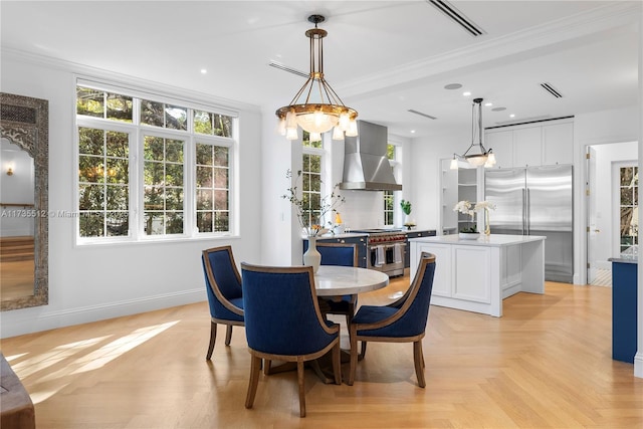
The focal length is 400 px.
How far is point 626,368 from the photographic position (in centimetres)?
314

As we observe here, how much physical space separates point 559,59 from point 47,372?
5.40 meters

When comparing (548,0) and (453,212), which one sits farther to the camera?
(453,212)

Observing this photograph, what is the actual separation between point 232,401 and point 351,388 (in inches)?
31.5

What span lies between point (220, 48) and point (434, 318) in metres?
3.61

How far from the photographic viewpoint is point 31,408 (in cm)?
109

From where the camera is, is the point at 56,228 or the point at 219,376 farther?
the point at 56,228

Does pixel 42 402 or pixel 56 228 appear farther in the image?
pixel 56 228

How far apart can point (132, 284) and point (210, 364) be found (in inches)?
81.9

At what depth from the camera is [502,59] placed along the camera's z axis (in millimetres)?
3803

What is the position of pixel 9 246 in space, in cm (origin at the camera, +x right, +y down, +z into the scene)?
(-299, 31, 387)

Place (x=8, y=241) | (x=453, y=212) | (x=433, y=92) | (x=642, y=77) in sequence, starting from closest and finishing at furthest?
(x=642, y=77), (x=8, y=241), (x=433, y=92), (x=453, y=212)

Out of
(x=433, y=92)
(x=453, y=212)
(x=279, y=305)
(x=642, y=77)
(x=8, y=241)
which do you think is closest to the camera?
(x=279, y=305)

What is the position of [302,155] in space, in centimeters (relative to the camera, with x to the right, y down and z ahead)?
(-29, -93, 634)

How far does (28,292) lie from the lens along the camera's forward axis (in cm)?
401

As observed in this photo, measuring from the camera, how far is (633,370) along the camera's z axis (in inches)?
121

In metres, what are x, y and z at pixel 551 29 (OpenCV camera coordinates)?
(1.95, -1.57, 3.42)

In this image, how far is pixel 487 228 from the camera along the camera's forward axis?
18.9 feet

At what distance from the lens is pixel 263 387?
2814 millimetres

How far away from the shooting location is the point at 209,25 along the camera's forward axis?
338 centimetres

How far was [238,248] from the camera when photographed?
19.1ft

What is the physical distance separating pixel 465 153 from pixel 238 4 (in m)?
5.87

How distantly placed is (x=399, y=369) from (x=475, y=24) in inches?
114
